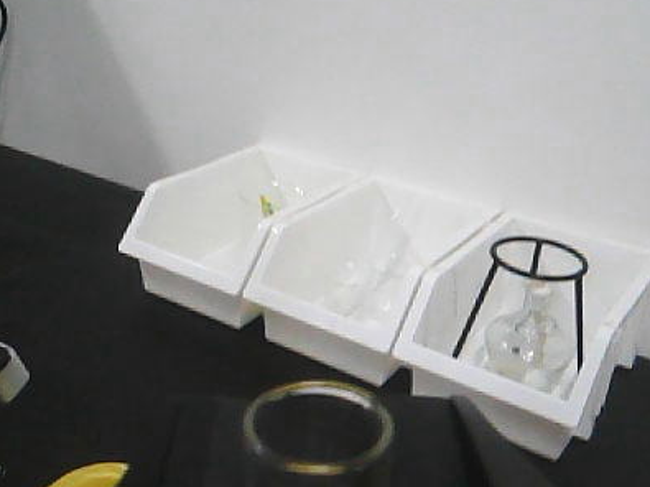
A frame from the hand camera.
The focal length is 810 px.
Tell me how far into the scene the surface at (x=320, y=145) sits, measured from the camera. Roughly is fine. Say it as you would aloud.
ninety-three centimetres
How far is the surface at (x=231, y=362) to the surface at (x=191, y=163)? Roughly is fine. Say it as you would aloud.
thirty-eight centimetres
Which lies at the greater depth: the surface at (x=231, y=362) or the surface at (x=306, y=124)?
the surface at (x=306, y=124)
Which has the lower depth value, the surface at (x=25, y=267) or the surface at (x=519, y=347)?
the surface at (x=519, y=347)
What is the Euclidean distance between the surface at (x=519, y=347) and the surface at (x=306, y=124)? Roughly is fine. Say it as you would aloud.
thirty-seven centimetres
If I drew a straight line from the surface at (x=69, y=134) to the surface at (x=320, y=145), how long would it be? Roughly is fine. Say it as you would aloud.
forty-two centimetres
